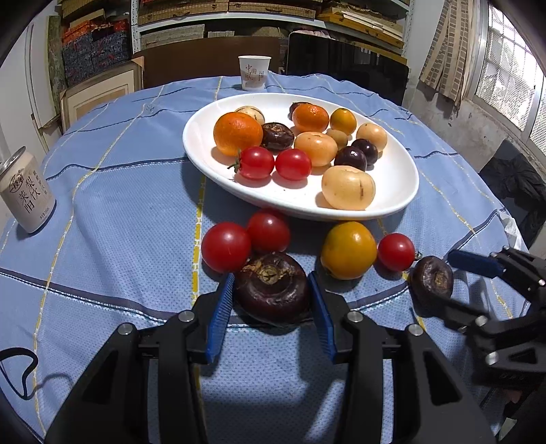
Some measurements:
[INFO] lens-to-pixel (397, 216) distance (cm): 18
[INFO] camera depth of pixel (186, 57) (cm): 86
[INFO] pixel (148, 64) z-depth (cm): 80
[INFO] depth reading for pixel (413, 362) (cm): 5
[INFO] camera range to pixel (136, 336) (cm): 6
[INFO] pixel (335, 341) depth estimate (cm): 7
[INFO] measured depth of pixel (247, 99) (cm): 26
